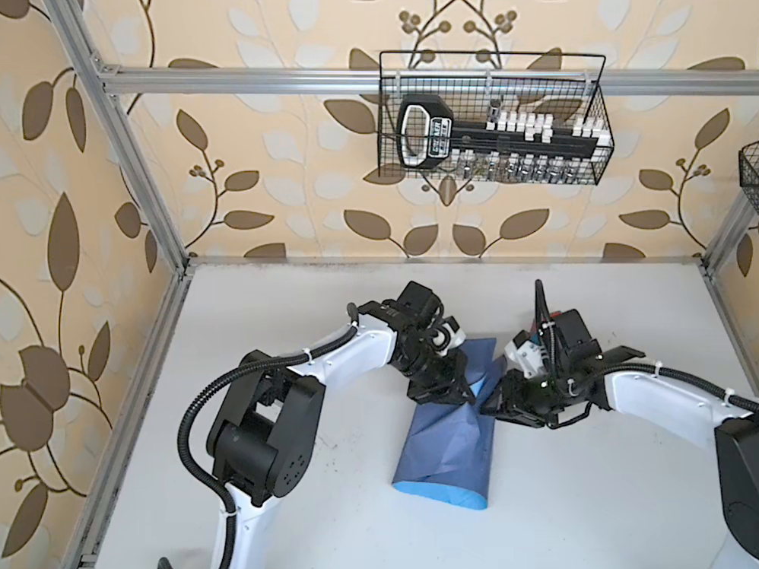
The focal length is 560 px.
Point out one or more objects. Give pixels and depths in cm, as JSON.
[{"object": "black socket wrench set", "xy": [510, 146], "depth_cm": 84.7}]
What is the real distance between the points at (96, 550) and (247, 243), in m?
0.650
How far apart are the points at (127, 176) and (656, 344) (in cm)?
106.7
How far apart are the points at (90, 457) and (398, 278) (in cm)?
66.7
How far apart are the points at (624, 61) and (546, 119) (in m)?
0.220
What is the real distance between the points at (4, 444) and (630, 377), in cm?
81.1
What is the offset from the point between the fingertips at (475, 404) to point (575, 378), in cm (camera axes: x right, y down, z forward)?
10.0, -6.6, -21.7
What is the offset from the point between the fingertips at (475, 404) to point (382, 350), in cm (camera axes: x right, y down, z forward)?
-14.2, -10.2, -22.4
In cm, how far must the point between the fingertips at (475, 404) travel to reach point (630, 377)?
32.3
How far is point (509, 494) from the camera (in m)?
0.901
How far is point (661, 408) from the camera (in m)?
0.595
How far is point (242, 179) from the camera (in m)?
1.104
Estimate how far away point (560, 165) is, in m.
0.881
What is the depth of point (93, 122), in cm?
96.9
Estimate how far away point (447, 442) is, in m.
0.864
